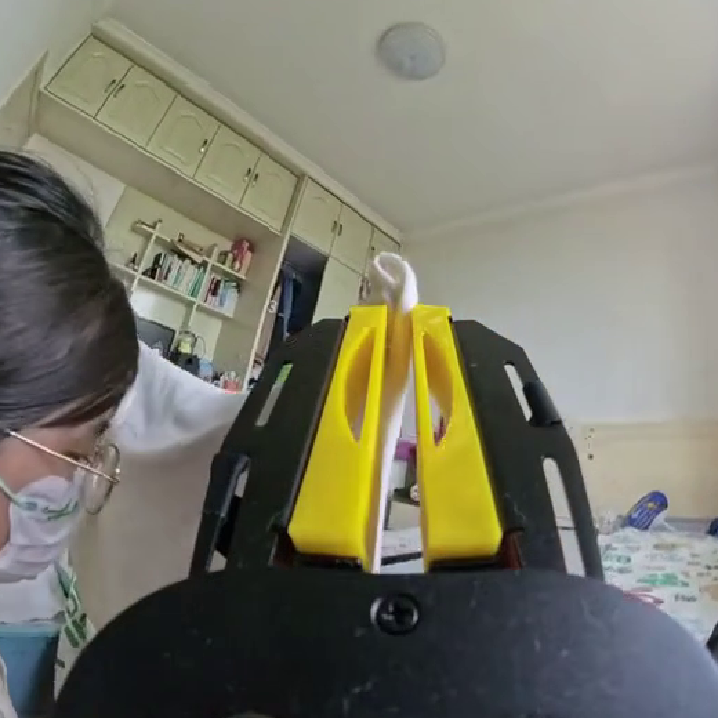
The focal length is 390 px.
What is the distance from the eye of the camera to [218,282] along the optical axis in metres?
4.676

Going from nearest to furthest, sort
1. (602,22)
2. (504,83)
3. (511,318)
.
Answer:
(602,22), (504,83), (511,318)

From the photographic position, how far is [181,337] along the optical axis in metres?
4.290

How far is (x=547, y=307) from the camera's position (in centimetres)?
408.3

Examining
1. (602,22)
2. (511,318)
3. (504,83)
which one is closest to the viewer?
(602,22)

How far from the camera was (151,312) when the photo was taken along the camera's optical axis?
13.720 ft

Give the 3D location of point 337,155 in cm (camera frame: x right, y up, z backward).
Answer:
(-30.8, 252.7, -448.9)

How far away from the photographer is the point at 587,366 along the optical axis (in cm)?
359.6

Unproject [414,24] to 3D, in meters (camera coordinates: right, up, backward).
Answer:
(0.419, 2.870, -2.580)

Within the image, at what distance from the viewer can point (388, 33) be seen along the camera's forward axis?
2729mm

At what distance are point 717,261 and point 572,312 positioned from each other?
66.20 inches

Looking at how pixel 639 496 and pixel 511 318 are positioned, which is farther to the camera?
pixel 511 318

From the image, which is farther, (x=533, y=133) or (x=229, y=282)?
(x=229, y=282)

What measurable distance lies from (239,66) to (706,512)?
617.5 cm

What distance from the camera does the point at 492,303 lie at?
4.601 meters

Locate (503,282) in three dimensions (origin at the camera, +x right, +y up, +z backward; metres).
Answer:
(1.788, 0.934, -4.570)

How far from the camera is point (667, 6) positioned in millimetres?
1625

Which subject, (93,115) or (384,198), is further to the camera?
(384,198)

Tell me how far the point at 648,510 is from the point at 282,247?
4.627 metres

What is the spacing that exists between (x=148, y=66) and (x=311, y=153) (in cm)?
227.7

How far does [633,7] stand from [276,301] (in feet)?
15.518

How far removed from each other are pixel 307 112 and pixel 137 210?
233.6 cm

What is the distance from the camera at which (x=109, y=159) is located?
11.747 ft
